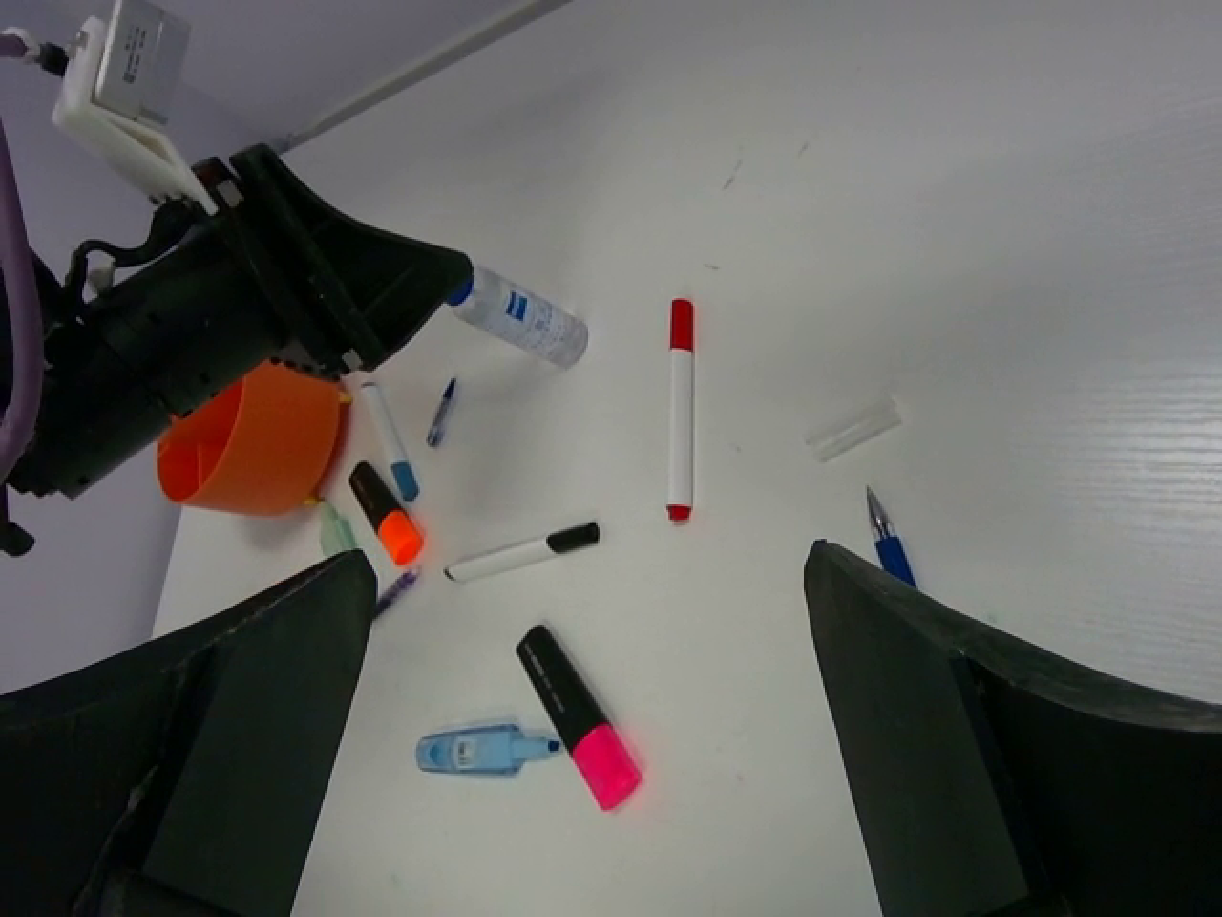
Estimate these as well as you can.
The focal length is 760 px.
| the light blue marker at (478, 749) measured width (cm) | 2.9 |
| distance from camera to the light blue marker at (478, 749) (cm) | 42.7 |
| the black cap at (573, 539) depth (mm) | 424 |
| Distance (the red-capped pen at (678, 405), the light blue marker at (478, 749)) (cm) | 22.4 |
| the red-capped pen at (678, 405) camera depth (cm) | 40.3 |
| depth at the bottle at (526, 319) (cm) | 42.6 |
